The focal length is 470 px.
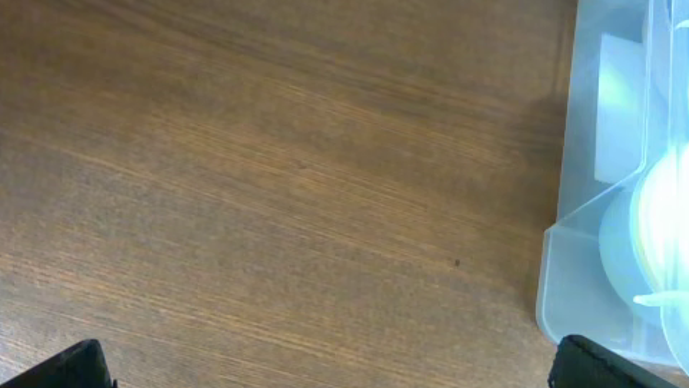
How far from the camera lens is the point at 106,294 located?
27.1 cm

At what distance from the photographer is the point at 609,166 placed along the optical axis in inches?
13.15

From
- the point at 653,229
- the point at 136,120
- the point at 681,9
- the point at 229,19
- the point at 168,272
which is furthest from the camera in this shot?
the point at 229,19

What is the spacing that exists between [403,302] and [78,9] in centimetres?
30.2

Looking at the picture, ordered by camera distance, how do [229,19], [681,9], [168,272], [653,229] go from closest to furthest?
[681,9], [653,229], [168,272], [229,19]

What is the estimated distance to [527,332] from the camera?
0.293 m

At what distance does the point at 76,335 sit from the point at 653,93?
334mm

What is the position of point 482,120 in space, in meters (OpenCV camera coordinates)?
(0.098, -0.052, 0.334)

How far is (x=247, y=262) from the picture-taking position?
0.286m

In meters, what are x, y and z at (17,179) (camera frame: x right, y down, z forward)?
(-0.204, -0.009, 0.285)

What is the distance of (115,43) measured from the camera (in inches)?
12.59

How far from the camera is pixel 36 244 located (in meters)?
0.275

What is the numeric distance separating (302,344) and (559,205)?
196 mm

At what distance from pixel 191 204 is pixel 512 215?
0.212 meters

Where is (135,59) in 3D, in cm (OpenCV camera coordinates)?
(-14.4, -9.3, 31.8)

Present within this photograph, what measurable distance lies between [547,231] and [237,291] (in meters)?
0.208

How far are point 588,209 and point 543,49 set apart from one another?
128 millimetres

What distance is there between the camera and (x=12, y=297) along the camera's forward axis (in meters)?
0.265

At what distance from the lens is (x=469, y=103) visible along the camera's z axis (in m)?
0.337

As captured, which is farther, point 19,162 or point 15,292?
point 19,162

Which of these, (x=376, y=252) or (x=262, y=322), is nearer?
(x=262, y=322)

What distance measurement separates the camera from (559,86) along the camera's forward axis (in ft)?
1.149
